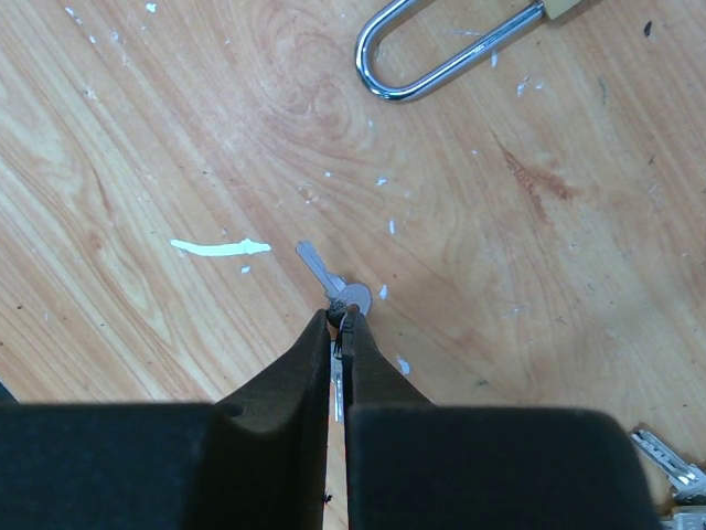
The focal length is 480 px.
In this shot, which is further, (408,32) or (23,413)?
(408,32)

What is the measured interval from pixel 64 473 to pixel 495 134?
12.8 centimetres

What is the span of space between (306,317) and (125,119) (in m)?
0.084

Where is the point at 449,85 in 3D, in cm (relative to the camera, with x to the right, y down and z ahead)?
(2.7, -5.0, 13.1)

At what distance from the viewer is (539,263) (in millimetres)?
140

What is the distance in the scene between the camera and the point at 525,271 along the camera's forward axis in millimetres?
142

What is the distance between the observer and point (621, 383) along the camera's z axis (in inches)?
5.76

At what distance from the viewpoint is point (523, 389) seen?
0.152 m

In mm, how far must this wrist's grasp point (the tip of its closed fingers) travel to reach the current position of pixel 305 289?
17

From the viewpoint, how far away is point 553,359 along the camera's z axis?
148mm

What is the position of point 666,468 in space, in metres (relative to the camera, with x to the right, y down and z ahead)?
(0.101, 0.065, 0.149)

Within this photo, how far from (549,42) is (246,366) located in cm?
13.6

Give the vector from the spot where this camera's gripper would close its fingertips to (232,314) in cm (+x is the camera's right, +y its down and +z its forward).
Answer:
(-3.7, -0.2, 1.2)

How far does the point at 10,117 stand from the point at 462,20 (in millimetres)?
145

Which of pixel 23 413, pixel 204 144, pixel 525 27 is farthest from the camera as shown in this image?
pixel 204 144

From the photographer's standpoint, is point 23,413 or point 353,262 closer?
point 23,413

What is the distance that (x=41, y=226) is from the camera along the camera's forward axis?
163 millimetres

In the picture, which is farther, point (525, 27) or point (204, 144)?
point (204, 144)

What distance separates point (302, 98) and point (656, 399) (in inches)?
5.61

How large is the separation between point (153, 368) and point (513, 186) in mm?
137

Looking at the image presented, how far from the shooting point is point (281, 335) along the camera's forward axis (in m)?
0.160

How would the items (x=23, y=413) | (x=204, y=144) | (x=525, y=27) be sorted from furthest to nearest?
(x=204, y=144)
(x=525, y=27)
(x=23, y=413)

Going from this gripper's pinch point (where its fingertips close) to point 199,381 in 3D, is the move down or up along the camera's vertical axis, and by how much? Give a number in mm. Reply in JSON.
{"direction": "down", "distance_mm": 23}

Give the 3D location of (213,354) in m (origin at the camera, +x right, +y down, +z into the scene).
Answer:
(-0.049, 0.031, 0.166)

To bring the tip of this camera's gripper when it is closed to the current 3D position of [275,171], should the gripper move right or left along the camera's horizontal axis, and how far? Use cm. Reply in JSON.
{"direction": "left", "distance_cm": 2.0}

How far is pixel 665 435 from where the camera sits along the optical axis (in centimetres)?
14.9

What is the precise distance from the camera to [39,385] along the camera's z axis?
182 millimetres
